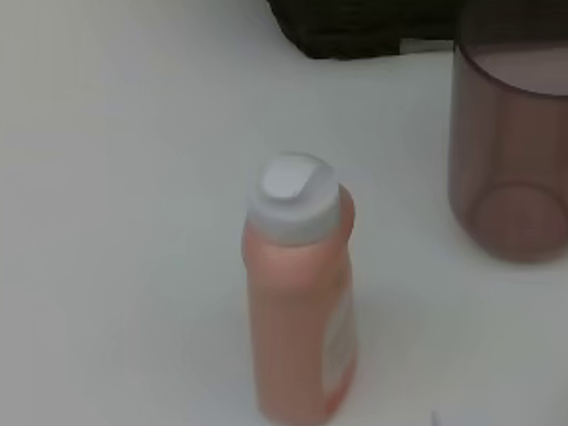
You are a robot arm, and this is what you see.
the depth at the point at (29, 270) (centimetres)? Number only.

46.5

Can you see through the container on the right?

Yes, the container on the right is see-through.

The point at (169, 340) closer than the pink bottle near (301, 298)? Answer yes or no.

No.

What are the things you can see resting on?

They are resting on a plain, pale surface.

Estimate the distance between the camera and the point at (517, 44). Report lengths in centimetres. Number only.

41.3

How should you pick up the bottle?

Grip its body gently, keeping it upright.

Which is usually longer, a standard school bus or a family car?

A standard school bus is usually longer than a family car.

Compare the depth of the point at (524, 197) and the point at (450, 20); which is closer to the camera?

point at (524, 197)

